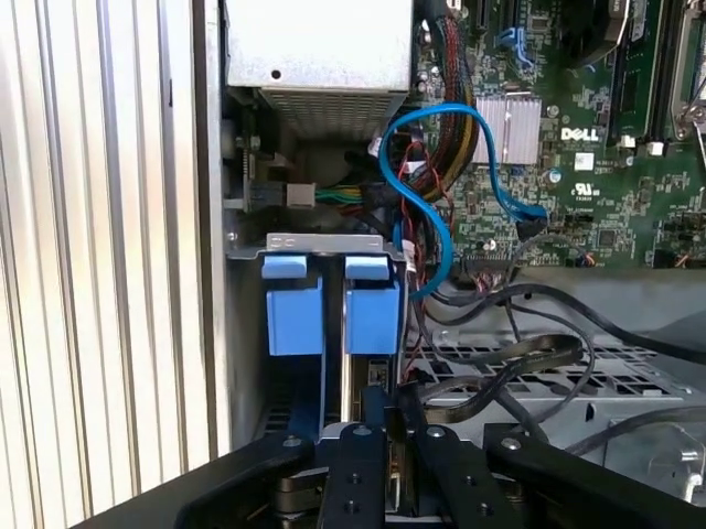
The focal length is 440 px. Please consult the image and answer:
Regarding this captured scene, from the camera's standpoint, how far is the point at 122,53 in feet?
0.96

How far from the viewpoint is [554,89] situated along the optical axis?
11.45 inches

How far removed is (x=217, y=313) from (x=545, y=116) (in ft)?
0.84

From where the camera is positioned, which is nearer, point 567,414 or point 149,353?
point 567,414

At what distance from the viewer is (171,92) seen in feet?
0.99

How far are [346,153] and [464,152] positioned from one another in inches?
2.85

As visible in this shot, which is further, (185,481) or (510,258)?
(510,258)

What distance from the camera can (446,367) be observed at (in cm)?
27.9

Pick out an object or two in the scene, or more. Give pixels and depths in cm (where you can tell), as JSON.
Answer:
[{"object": "blue data cable", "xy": [442, 234]}, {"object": "motherboard", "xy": [596, 132], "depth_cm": 29.8}]

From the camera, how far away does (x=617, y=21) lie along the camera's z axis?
0.731 ft

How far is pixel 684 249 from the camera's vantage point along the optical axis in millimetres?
314

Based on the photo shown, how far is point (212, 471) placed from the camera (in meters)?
0.09

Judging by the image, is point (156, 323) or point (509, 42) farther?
point (156, 323)

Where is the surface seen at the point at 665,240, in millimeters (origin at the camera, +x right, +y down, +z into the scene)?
(229, -22, 315)

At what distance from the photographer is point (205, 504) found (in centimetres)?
8.3

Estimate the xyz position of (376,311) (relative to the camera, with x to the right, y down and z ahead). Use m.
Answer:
(0.010, 0.016, 0.171)

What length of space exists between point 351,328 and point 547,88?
0.23 metres

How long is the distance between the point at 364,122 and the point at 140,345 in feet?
0.78
